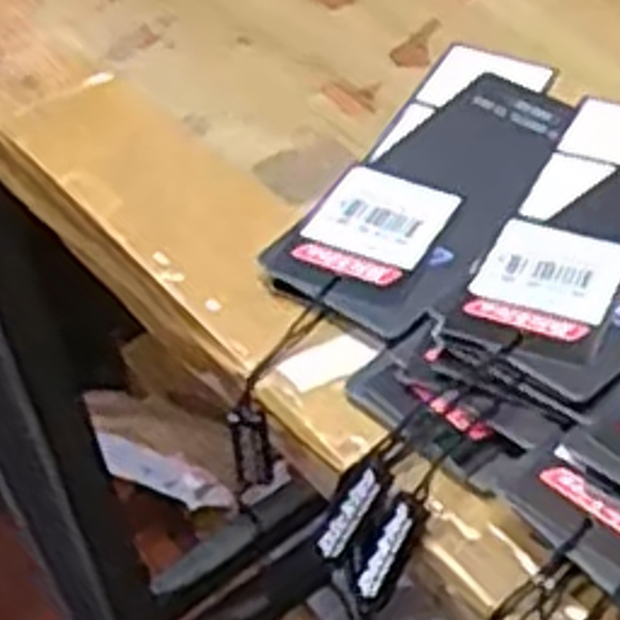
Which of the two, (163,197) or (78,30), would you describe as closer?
(163,197)

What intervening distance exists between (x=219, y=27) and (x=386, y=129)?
3.16 inches

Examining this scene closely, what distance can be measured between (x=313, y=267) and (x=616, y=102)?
11.5cm

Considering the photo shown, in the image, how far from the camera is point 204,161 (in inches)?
16.37

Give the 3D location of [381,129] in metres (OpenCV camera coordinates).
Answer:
(0.022, -0.055, 0.420)

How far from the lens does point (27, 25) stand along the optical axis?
475mm

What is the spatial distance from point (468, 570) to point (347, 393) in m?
0.058

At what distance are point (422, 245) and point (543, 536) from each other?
0.320ft

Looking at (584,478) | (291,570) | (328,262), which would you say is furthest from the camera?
(291,570)

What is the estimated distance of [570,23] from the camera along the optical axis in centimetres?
44.8

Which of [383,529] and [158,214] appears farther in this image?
[158,214]

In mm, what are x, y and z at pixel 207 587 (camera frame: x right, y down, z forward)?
(-66, 181, 932)

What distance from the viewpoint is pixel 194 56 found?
0.453 metres

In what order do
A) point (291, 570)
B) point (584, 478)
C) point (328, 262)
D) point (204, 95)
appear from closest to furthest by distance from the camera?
point (584, 478), point (328, 262), point (204, 95), point (291, 570)

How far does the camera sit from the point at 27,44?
466mm

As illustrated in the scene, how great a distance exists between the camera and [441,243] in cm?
37.6

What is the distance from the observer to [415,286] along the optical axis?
1.200 feet

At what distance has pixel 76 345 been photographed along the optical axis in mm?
1232

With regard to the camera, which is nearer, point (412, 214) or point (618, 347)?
point (618, 347)

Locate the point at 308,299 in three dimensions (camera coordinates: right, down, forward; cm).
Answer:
(0.0, -0.3, 37.3)

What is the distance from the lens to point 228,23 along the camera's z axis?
0.463 m

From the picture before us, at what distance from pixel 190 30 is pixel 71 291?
77.7 centimetres

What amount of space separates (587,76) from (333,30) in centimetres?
8.7
